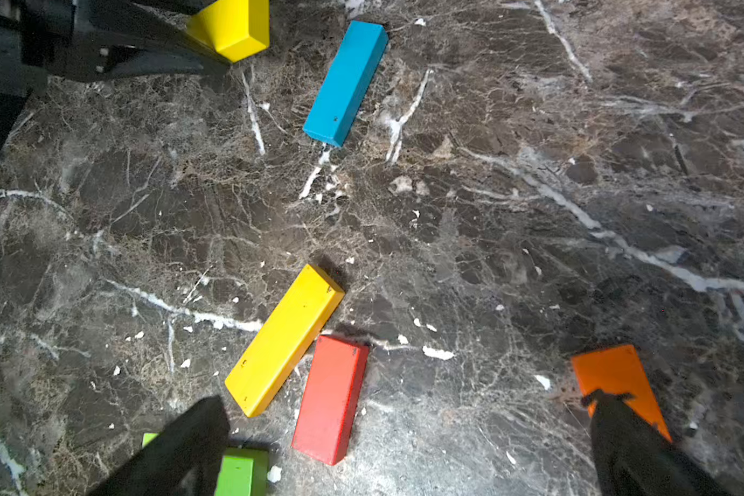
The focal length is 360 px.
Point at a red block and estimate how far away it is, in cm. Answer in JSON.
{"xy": [326, 411], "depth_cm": 21.0}
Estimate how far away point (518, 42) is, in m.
0.25
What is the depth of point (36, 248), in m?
0.35
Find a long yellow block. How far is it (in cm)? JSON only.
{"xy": [311, 299], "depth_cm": 23.0}
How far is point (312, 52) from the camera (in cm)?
30.4
